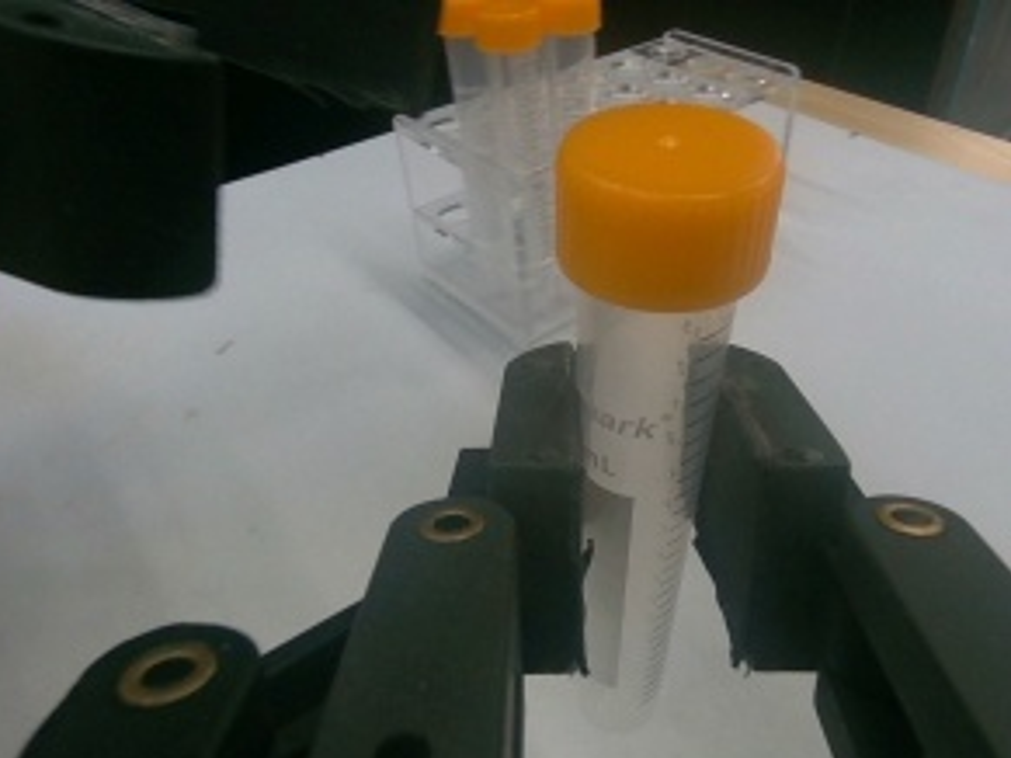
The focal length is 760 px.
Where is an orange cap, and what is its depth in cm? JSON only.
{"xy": [668, 199], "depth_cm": 5.4}
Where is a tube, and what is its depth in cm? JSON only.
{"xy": [654, 432], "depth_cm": 7.3}
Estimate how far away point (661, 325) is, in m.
0.064
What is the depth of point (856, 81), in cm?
137.5
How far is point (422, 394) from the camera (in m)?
0.286
